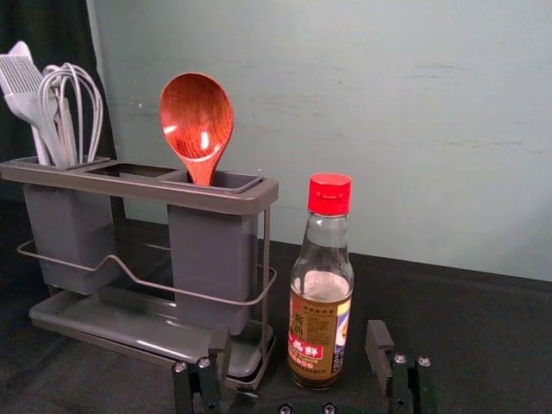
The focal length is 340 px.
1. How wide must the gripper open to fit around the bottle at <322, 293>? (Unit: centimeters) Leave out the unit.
4.5
